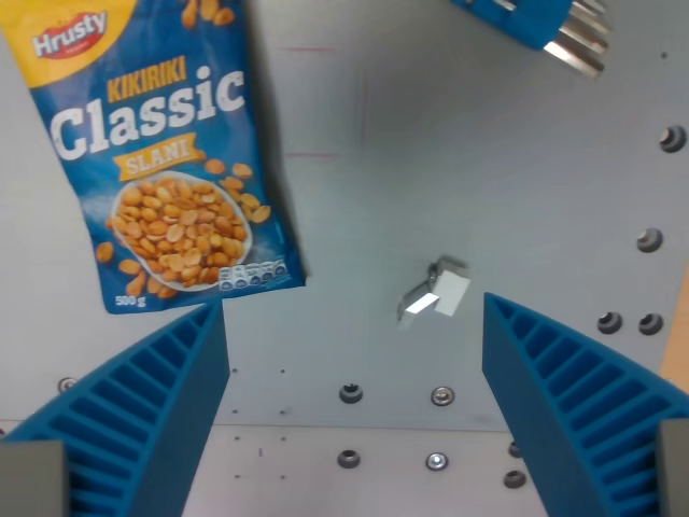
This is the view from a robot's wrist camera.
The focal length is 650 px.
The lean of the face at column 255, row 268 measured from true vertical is 76 degrees.
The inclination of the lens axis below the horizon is 69 degrees.
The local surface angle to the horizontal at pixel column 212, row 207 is 24 degrees.
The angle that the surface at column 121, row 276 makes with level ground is 12 degrees.
